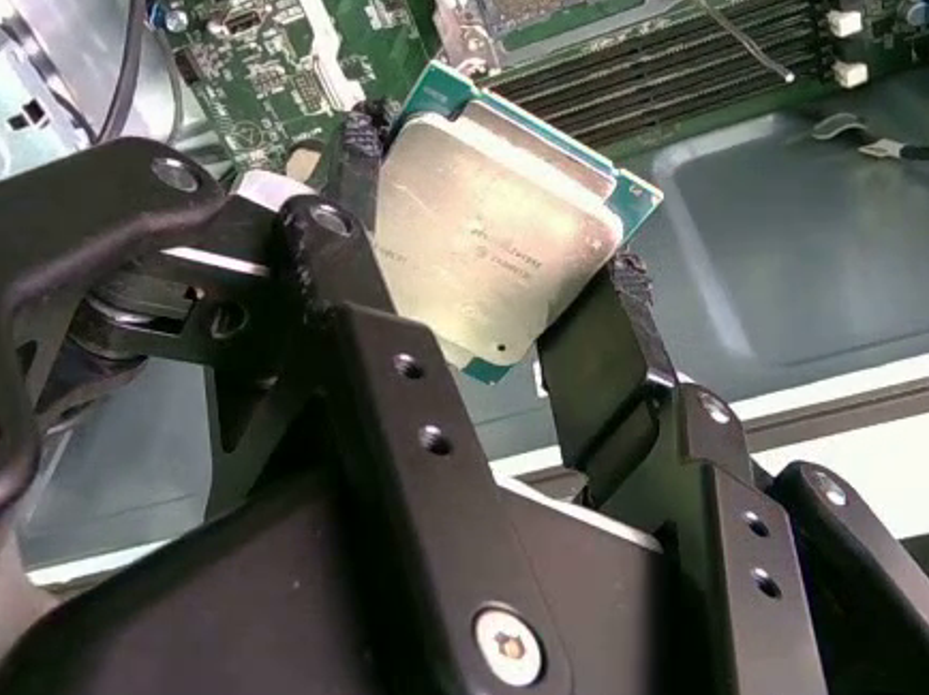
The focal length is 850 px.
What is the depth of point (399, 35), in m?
0.31
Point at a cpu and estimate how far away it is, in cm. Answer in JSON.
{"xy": [497, 240], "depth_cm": 14.5}
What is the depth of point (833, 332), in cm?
23.4
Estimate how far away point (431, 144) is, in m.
0.14
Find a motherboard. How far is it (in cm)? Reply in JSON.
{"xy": [253, 24], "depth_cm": 30.6}
